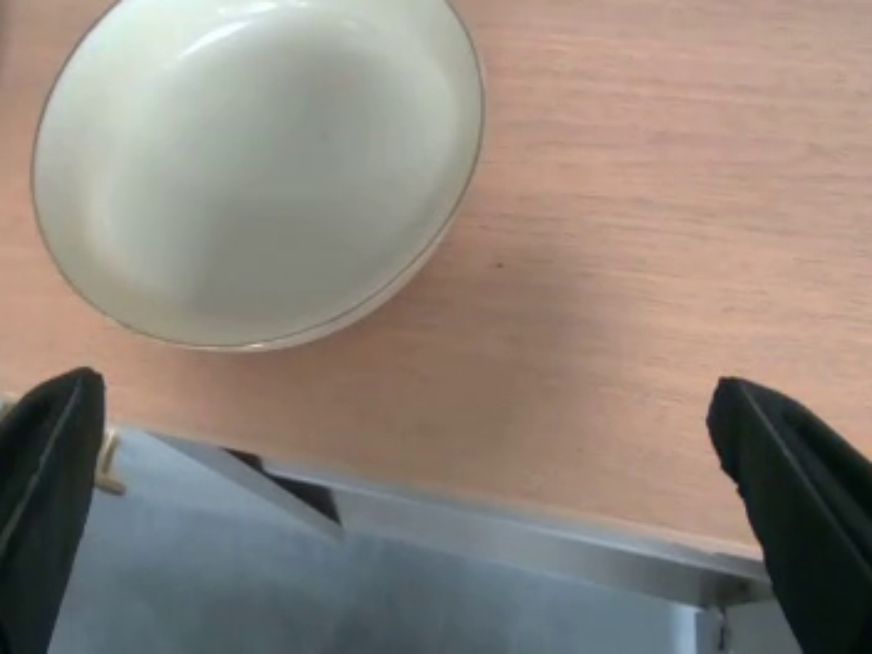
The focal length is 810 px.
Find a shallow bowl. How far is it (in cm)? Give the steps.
Pixel: (258, 147)
Edges: (33, 162), (476, 162)
Apparent size = 476 - 33 = 443 px
Physical size ≈ 13.3 cm
Distance = focal length × physical size / apparent size = 810 × 13.3 / 443 = 24.3 cm
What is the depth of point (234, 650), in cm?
100.8
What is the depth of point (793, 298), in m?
0.201
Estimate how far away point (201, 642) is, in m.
1.019
